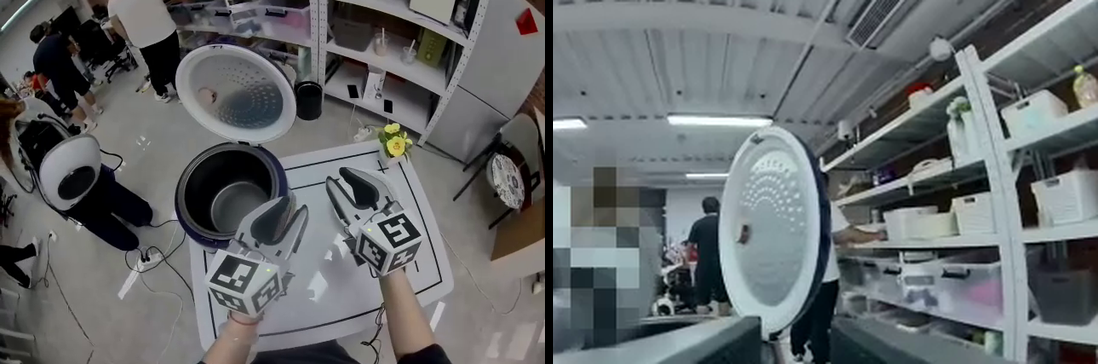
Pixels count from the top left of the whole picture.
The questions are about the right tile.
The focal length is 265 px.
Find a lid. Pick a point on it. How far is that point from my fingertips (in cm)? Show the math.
Where the fingertips would meet: at (778, 315), depth ≈ 10.7 cm
Lid: at (775, 232), depth ≈ 33.2 cm
Forward = object depth - fingertip depth = 33.2 - 10.7 = 22.5 cm
Right of the fingertips ≈ -1.8 cm
Down from the fingertips ≈ 0.0 cm
Total distance = sqrt(forward^2 + right^2 + down^2) = sqrt(22.5^2 + (-1.8)^2 + 0.0^2) = 22.6 cm
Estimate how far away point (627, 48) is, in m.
2.004
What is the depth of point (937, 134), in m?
1.965
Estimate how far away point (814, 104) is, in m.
3.496
